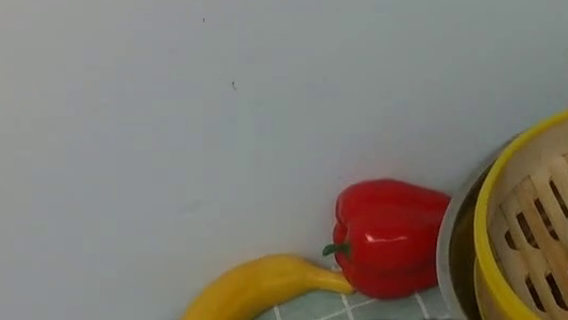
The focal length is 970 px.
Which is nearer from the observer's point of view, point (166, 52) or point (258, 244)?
point (166, 52)

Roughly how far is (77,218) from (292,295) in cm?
15.0

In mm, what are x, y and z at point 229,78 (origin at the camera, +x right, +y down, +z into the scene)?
(-33, -50, 599)

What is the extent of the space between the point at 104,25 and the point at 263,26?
91 millimetres

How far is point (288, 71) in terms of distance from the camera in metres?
0.606

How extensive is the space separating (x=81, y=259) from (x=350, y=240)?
174 mm

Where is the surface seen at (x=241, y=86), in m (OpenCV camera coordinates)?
(-0.026, -0.045, 0.604)

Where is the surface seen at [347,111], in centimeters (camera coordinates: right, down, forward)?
(4.1, -3.2, 63.4)

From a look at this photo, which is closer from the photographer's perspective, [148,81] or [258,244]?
[148,81]

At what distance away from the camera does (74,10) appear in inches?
21.71

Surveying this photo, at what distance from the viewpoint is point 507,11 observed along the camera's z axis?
2.048 feet

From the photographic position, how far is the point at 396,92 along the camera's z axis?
636 mm

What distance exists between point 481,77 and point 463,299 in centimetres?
17.1

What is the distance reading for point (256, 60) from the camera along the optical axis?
597 millimetres

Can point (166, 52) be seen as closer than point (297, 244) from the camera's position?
Yes

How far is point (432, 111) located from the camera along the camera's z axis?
652 mm

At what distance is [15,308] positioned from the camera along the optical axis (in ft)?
2.147

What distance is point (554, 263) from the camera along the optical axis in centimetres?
55.7

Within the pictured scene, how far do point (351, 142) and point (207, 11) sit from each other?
14.0cm

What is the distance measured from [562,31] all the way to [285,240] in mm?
239

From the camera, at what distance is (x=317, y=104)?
626 mm
